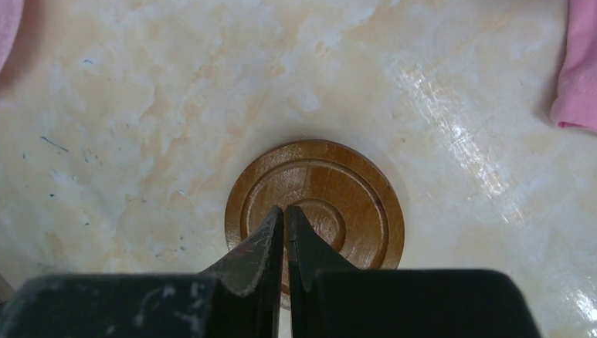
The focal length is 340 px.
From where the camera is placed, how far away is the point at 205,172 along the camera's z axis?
219 mm

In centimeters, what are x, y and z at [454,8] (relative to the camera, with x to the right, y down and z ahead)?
(8.3, -8.6, 17.6)

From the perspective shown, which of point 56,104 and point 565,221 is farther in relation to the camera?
point 56,104

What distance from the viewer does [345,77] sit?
0.19 m

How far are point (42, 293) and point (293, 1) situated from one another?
193 mm

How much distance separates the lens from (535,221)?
0.19 metres

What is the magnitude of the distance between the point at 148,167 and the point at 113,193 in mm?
35

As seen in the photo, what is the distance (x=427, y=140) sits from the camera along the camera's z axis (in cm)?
19.1

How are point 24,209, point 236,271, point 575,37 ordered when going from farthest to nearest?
1. point 24,209
2. point 575,37
3. point 236,271

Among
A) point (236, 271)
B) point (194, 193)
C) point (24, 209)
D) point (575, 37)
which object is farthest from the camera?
point (24, 209)

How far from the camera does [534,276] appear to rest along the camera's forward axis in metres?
0.19

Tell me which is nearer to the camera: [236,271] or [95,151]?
[236,271]

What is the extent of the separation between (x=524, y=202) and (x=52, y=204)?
0.32 metres

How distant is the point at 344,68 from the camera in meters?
0.19

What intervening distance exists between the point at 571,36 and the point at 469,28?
0.05m

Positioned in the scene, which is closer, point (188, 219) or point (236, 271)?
point (236, 271)

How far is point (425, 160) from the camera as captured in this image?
0.632 ft

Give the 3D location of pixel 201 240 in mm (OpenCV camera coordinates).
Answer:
(-66, 49, 228)

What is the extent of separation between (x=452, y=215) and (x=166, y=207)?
184 millimetres

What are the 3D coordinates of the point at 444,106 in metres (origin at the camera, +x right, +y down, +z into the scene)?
(0.081, -0.035, 0.186)

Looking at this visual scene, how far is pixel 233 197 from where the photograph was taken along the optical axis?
210 mm

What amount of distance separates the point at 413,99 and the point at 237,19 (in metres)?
0.11

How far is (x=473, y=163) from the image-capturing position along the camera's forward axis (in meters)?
0.19
